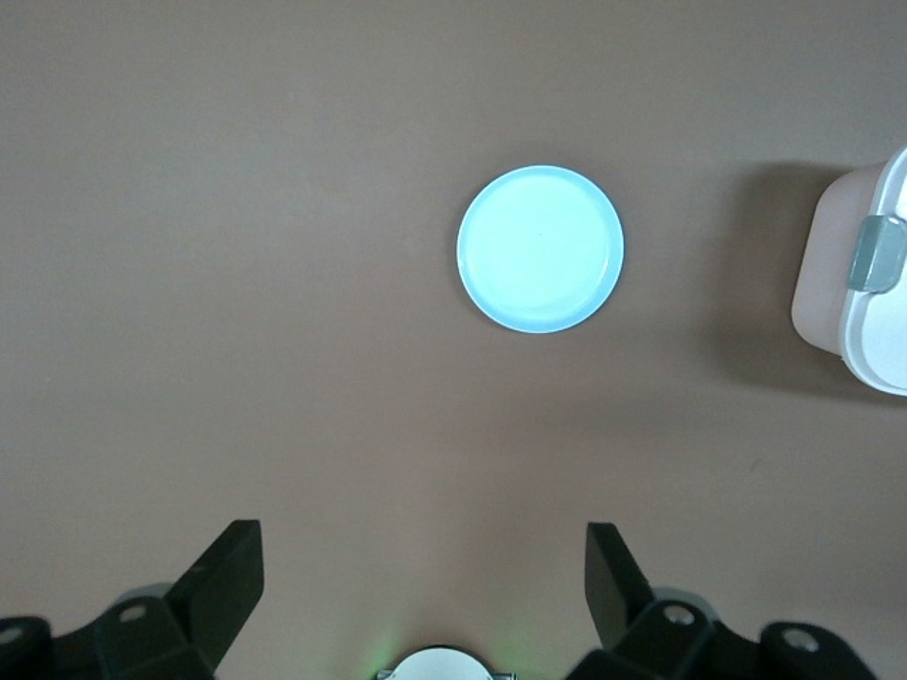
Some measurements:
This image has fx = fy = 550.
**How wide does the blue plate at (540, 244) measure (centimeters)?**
18.4

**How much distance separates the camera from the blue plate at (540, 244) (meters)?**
0.625

